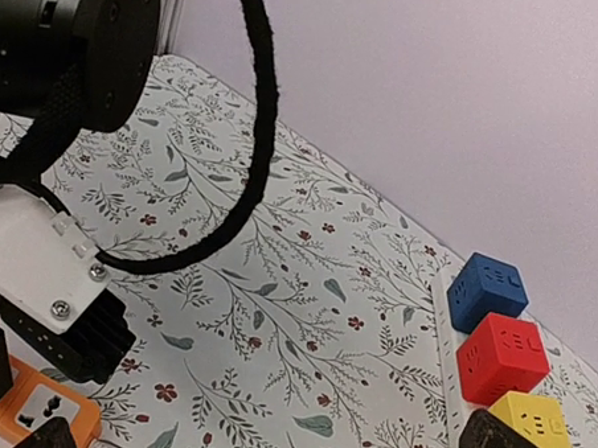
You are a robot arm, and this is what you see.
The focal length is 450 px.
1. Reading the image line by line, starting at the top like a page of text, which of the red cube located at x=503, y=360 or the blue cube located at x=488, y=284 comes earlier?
the blue cube
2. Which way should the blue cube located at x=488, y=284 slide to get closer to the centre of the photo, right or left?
left
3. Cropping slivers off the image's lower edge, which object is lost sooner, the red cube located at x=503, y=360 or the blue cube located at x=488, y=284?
the red cube
